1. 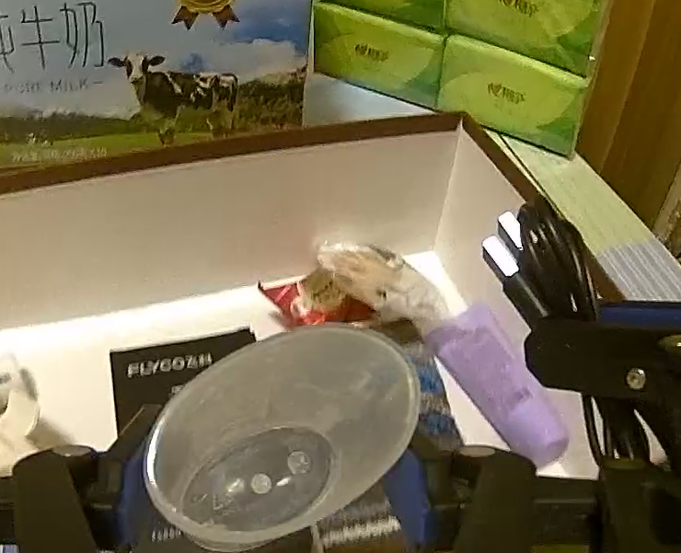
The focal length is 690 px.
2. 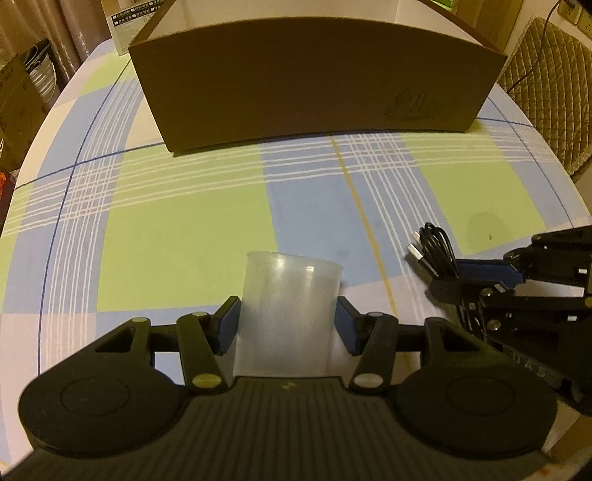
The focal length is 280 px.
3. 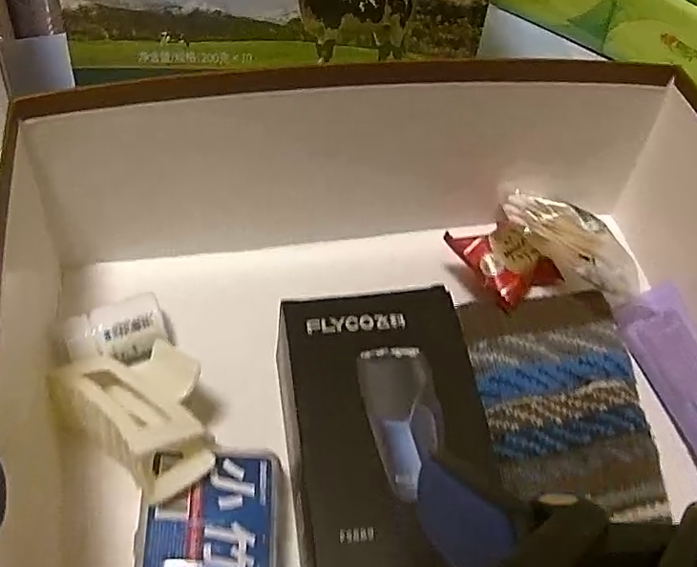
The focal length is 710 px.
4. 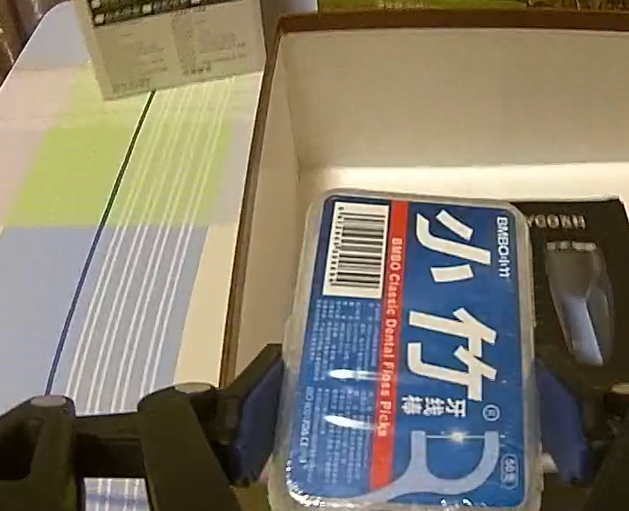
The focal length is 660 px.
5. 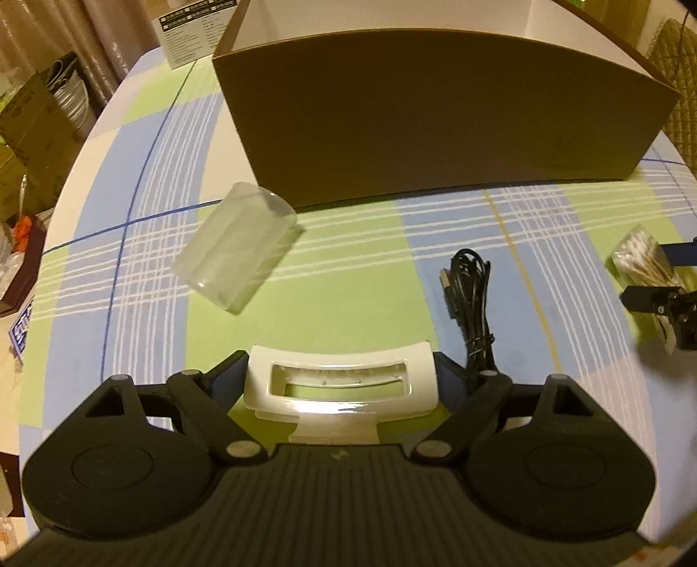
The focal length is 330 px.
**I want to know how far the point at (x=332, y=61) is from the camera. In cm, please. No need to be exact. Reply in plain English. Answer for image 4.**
The point at (x=332, y=61) has a depth from the camera of 35 cm.

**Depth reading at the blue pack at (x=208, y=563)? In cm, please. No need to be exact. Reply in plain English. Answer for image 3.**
The z-distance from the camera to the blue pack at (x=208, y=563) is 25 cm.

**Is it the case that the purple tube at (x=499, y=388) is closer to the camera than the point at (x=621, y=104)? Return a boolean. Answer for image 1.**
True

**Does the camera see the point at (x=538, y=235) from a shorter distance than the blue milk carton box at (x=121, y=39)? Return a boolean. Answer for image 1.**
True

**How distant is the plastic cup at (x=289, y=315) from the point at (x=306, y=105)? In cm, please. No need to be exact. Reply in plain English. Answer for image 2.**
Measured point to point, the point at (x=306, y=105) and the plastic cup at (x=289, y=315) are 17 cm apart.

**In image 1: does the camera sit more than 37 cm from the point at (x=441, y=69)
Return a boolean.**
True

